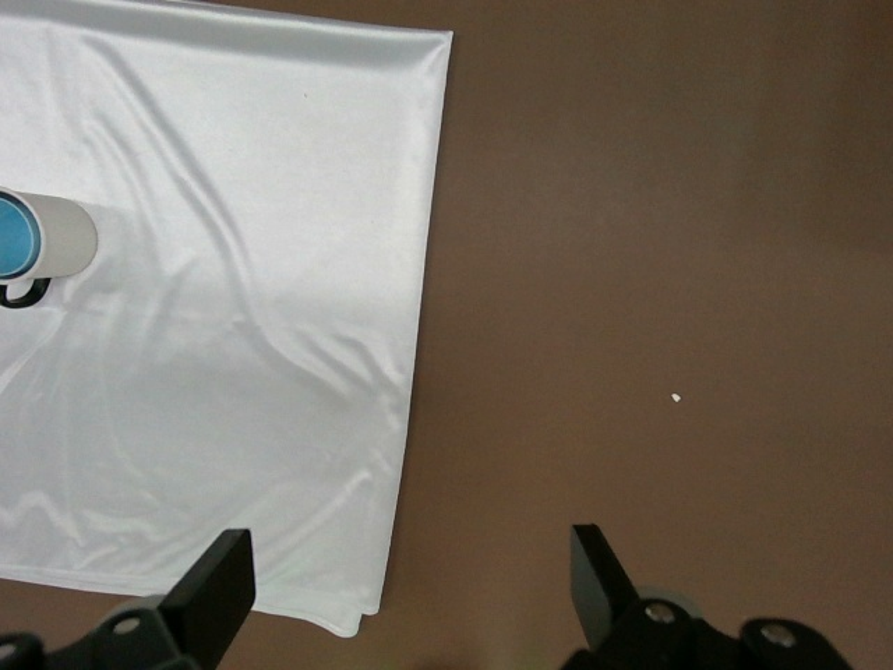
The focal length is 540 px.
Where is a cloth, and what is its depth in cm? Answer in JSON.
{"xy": [209, 383], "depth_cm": 63.0}
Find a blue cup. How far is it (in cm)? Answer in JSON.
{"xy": [20, 231], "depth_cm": 51.0}
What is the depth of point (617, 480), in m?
0.633
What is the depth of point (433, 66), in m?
0.558
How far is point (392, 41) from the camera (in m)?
0.554
